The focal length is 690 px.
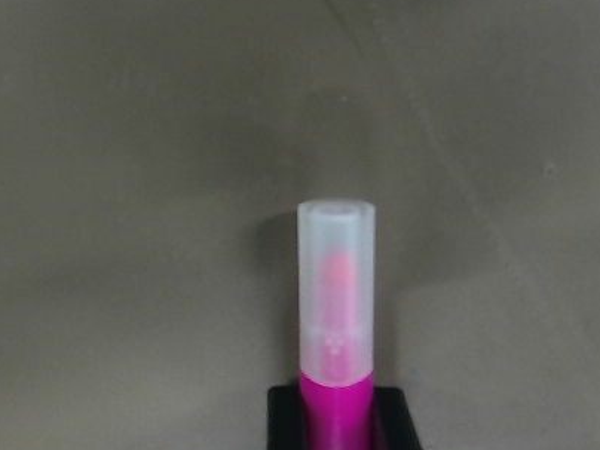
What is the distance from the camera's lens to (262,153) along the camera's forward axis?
152 mm

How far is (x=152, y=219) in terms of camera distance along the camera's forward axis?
15.7cm

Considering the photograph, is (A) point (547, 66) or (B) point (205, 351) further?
(B) point (205, 351)

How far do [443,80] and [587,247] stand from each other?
4.9cm

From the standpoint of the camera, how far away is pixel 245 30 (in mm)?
145

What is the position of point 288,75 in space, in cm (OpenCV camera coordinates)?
(-0.2, -3.2, 14.7)

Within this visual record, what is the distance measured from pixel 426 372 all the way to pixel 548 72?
2.86 inches

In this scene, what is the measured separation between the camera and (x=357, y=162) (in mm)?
152

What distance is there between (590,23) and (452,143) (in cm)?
3.7

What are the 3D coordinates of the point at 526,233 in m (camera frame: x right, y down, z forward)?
(0.050, 0.002, 0.154)

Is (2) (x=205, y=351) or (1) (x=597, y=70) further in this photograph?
(2) (x=205, y=351)

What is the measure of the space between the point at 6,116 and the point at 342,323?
0.288 feet

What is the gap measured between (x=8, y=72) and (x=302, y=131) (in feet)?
0.219

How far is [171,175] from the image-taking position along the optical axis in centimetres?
15.4

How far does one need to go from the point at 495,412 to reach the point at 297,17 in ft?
0.333

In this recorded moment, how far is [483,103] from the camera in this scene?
14.7cm

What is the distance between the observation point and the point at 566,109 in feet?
0.482

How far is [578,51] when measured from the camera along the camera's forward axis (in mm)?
144

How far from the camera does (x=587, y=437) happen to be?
166 mm

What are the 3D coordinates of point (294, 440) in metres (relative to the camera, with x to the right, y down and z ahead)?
(-0.001, 0.041, 0.134)
